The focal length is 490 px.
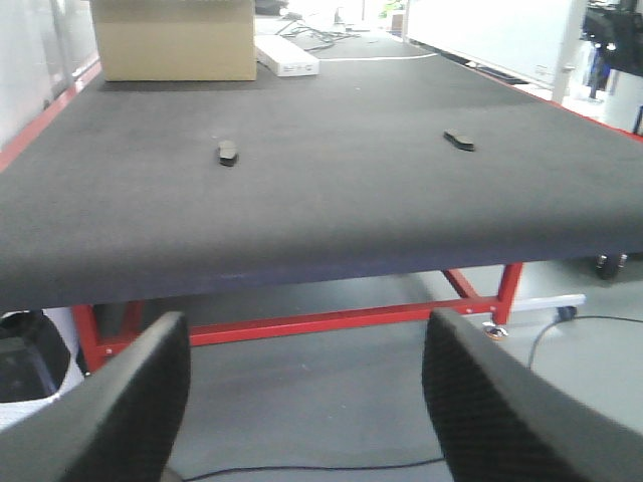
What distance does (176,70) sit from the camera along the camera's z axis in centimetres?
149.4

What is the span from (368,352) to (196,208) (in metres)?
0.985

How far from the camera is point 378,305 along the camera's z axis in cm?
174.8

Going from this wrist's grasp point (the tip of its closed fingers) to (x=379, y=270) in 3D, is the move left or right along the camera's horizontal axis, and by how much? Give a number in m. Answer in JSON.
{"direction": "right", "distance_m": 0.096}

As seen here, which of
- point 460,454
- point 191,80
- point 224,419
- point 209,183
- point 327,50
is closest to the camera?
point 460,454

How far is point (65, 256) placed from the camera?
65.3 centimetres

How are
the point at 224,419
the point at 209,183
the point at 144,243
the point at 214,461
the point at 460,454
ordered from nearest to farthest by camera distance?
the point at 460,454 < the point at 144,243 < the point at 209,183 < the point at 214,461 < the point at 224,419

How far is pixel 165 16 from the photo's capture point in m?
1.418

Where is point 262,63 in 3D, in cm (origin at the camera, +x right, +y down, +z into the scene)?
(-17.0, -55.6, 176.9)

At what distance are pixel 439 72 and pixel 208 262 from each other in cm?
128.3

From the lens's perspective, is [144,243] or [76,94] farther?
[76,94]

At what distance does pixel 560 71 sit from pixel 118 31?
1224 millimetres

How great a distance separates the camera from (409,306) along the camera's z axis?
1.582m

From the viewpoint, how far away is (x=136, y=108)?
4.062 feet

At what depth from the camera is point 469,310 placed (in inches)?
65.03

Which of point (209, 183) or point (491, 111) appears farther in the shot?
point (491, 111)

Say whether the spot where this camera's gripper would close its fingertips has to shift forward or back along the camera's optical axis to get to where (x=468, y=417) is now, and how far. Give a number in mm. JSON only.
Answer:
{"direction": "back", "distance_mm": 26}

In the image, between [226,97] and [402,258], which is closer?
[402,258]

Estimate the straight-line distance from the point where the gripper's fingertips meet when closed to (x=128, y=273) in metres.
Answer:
0.590

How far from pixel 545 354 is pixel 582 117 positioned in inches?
31.67

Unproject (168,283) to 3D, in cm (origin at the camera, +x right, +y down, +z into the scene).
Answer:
(-19.1, 8.6, 67.0)

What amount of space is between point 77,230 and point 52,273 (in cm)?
7.7

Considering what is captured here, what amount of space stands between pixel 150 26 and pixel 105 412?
5.023ft

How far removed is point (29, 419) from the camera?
0.073m

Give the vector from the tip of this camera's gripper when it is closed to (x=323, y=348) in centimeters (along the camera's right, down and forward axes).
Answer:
(4.0, 38.2, 146.2)

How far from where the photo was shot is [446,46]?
6.497 ft

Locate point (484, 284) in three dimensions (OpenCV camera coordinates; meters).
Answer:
(0.650, 0.242, 1.858)
